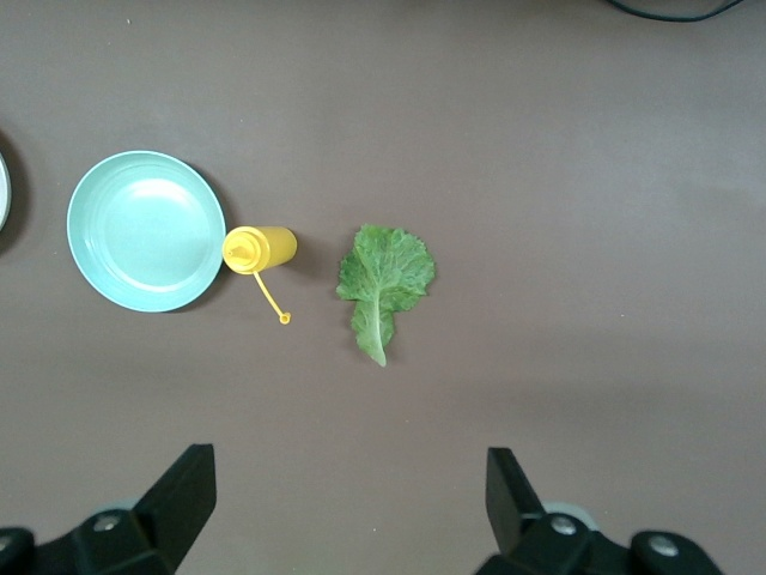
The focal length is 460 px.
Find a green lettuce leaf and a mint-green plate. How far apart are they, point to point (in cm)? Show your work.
Green lettuce leaf: pixel (383, 273), depth ≈ 57.9 cm
Mint-green plate: pixel (146, 230), depth ≈ 58.7 cm
Difference in the image plane ≈ 30.7 cm
Depth difference = 58.7 − 57.9 = 0.8 cm
Straight-line distance = √(difference in the image plane² + depth difference²) = √(30.7² + 0.8²) = 30.7 cm
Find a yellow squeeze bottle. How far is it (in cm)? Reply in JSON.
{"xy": [262, 249], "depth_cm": 45.2}
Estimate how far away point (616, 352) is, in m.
0.608
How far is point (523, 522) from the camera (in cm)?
11.2
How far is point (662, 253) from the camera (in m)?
0.586
